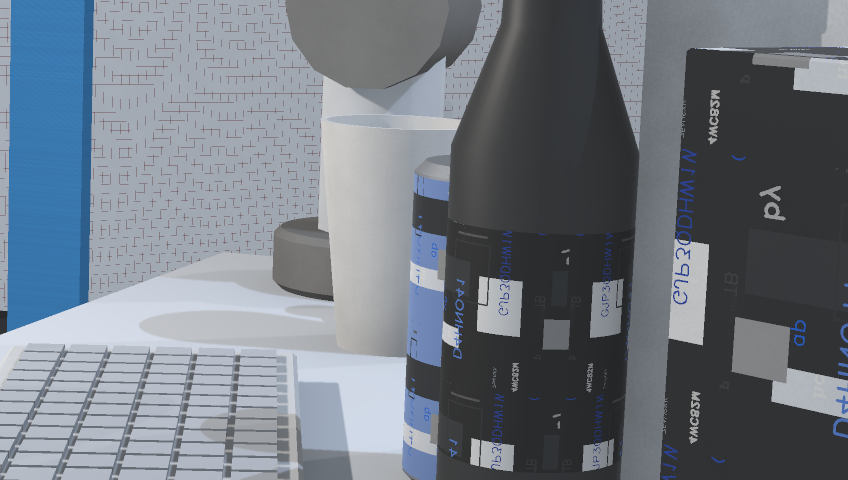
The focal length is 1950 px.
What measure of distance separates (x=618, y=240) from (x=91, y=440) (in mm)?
224

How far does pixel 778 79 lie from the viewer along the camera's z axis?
0.45 metres

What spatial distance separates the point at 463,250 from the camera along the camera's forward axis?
0.61 meters

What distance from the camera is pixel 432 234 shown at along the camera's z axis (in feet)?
2.32

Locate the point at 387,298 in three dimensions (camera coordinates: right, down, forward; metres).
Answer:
(-0.018, 0.029, 0.954)

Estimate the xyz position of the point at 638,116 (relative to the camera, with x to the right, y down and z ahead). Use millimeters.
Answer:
(543, -313, 4931)

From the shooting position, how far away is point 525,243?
59.5 centimetres

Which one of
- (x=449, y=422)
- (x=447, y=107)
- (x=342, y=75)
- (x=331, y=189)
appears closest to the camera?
(x=449, y=422)

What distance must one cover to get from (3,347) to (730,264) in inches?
21.84

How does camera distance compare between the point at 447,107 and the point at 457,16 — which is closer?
the point at 457,16

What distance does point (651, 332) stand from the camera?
63.3 cm

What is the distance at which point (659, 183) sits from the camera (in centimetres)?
62.6

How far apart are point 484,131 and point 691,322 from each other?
143 mm

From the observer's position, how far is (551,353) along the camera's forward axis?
0.60 metres

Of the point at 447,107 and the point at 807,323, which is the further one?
the point at 447,107

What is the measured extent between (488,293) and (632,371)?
67 mm

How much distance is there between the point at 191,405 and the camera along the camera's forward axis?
0.77 meters
